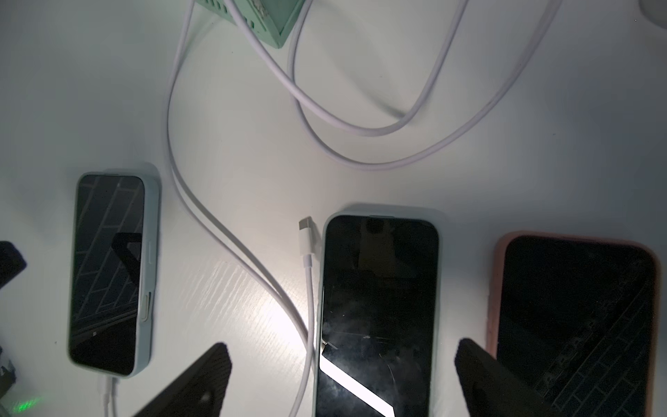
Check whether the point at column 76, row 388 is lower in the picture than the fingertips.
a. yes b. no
a.
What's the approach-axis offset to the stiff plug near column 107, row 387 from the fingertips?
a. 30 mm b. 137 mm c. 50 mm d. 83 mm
c.
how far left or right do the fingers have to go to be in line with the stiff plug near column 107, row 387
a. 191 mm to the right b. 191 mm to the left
b.
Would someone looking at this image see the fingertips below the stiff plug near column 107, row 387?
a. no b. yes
a.
